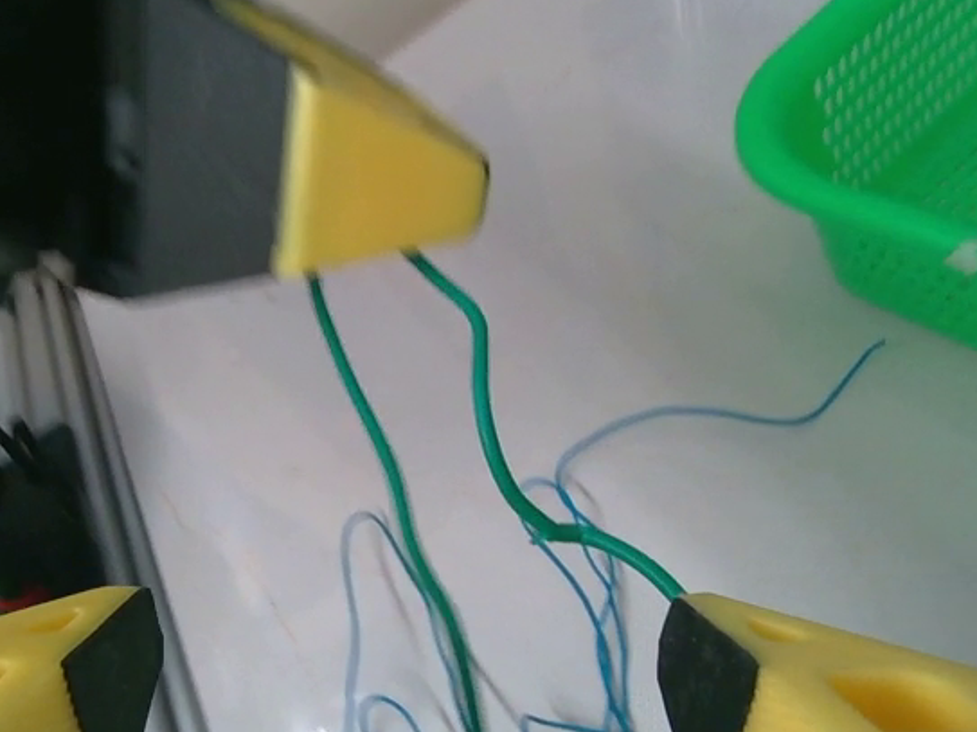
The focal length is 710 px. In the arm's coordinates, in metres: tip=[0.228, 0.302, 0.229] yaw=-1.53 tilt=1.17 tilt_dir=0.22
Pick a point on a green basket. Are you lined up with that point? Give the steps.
Green basket: pixel (857, 128)
Going straight down, the gripper lands: below the picture
Gap right in the picture: about 0.151 m
Gap up in the picture: about 0.249 m
Picture right, in the arm's axes = (cos(yaw), sin(yaw)) = (cos(-1.53), sin(-1.53)) = (0.041, -0.999)
Picture up, in the arm's axes = (-sin(yaw), cos(yaw)) = (0.999, 0.041)
Move = gap right * picture right + gap up * picture up = 0.151 * (0.041, -0.999) + 0.249 * (0.999, 0.041) = (0.255, -0.141) m
Goal = tip + move = (0.228, 0.302) + (0.255, -0.141) = (0.483, 0.161) m
Distance to move = sqrt(0.255^2 + (-0.141)^2) = 0.291 m
Lined up (within 0.02 m)? 0.291 >= 0.02, so no
